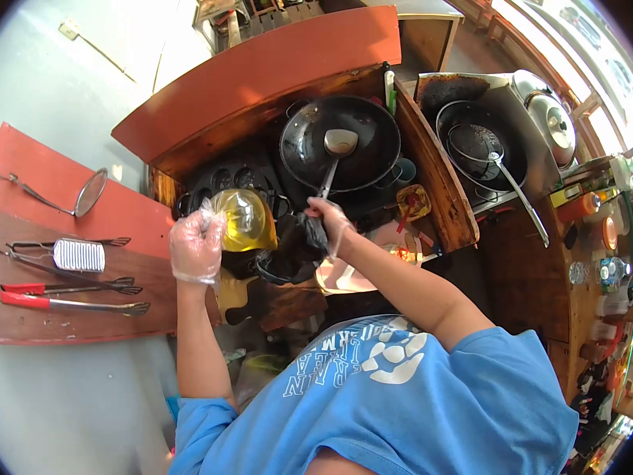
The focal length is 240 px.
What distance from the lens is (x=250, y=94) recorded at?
0.597 metres

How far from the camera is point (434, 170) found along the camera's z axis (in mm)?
572

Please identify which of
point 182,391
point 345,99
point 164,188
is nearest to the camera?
point 182,391

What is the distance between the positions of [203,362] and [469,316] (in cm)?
42.4

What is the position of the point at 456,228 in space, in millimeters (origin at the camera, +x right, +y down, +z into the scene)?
(359, -25, 554)

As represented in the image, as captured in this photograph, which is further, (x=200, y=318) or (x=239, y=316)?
(x=239, y=316)

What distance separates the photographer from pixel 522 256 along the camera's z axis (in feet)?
3.600

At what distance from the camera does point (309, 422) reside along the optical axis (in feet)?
0.667

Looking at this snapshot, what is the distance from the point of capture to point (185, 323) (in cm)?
31.3

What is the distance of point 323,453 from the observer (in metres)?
0.163

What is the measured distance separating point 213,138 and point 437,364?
78.4 cm

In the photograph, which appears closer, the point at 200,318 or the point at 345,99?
the point at 200,318

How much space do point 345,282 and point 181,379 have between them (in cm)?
53.3

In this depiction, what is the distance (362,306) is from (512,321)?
1561 millimetres

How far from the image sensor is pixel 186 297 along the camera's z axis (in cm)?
30.9

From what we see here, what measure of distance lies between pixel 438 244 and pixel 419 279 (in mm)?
381

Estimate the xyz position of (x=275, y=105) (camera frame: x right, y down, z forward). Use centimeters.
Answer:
(-11.7, -39.5, 64.7)

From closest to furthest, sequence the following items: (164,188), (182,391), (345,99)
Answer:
1. (182,391)
2. (345,99)
3. (164,188)

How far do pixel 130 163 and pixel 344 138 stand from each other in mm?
721

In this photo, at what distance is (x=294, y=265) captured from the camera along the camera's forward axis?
0.493 meters

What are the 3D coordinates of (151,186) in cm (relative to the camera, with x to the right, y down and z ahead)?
(-52.5, -16.7, 64.0)

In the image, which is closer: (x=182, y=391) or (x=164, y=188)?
(x=182, y=391)

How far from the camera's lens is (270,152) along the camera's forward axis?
0.715 m
